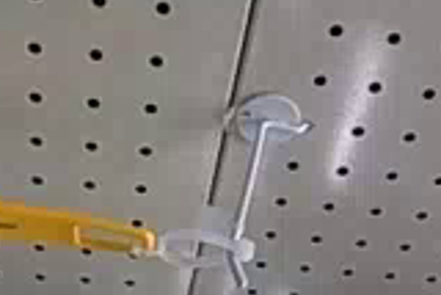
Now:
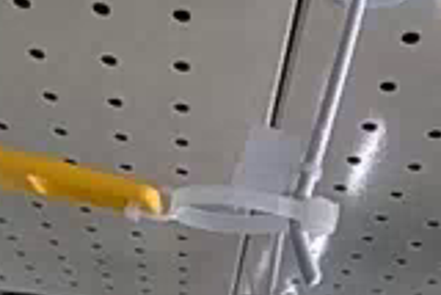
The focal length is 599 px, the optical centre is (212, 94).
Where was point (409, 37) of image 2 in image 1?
[291, 165]
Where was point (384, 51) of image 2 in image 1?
[276, 175]
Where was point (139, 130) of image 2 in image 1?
hidden
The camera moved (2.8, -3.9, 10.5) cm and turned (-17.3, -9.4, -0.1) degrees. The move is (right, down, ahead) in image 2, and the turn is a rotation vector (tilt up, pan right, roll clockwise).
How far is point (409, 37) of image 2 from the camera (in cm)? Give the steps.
Match in image 1: (291, 165)
Lens distortion: small
Without the rotation = (291, 165) rotated by (17.3, 9.4, 0.1) degrees = (396, -18)
Parallax in y = -18 - 37 = -55 px
Pixels from centre = -18 - 94 = -112 px
Depth = (focal length * move down - pixels from centre * move ahead) / parallax = (599 * (-3.9) - (-112) * 10.5) / (-55) = (-2336.1 - (-1176)) / (-55) = -1160.1 / (-55) = 21.1 cm
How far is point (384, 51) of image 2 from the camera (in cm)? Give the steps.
Match in image 1: (276, 175)
Lens distortion: small
Without the rotation = (276, 175) rotated by (17.3, 9.4, 0.1) degrees = (379, -8)
Parallax in y = -8 - 51 = -59 px
Pixels from centre = -8 - 94 = -102 px
Depth = (focal length * move down - pixels from centre * move ahead) / parallax = (599 * (-3.9) - (-102) * 10.5) / (-59) = (-2336.1 - (-1071)) / (-59) = -1265.1 / (-59) = 21.4 cm
